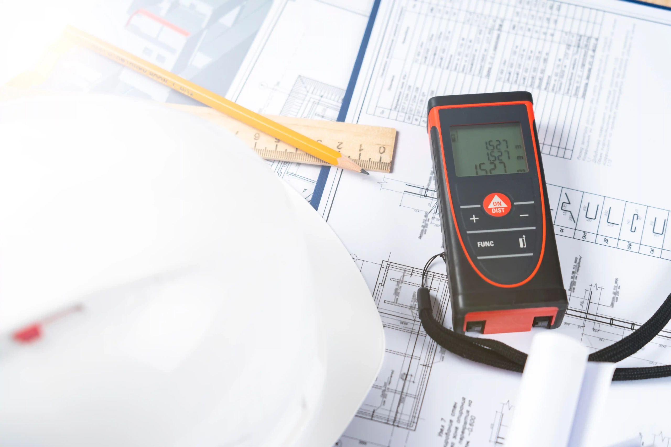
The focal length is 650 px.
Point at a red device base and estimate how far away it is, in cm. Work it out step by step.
Pixel: (510, 319)
Opposite edges: (464, 323), (556, 315)
Span in pixels = sqrt((556 - 464)**2 + (323 - 315)**2) = 92 px
Real span ~ 4.0 cm
Distance = focal length * real span / span in pixels = 650 * 4.0 / 92 = 28.3 cm
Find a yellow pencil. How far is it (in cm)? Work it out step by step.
Pixel: (212, 101)
Opposite edges: (64, 31), (365, 171)
Span in pixels = sqrt((365 - 64)**2 + (171 - 31)**2) = 332 px
Real span ~ 17.8 cm
Distance = focal length * real span / span in pixels = 650 * 17.8 / 332 = 34.8 cm
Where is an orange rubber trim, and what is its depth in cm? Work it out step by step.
Pixel: (437, 124)
Opposite edges: (470, 104), (517, 286)
Span in pixels = sqrt((517 - 470)**2 + (286 - 104)**2) = 188 px
Real span ~ 8.9 cm
Distance = focal length * real span / span in pixels = 650 * 8.9 / 188 = 30.8 cm
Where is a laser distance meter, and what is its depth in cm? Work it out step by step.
Pixel: (494, 214)
Opposite edges: (476, 94), (514, 331)
Span in pixels = sqrt((514 - 476)**2 + (331 - 94)**2) = 240 px
Real span ~ 10.6 cm
Distance = focal length * real span / span in pixels = 650 * 10.6 / 240 = 28.7 cm
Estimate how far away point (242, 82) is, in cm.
36.3
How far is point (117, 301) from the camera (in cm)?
19.0
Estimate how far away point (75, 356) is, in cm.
18.7
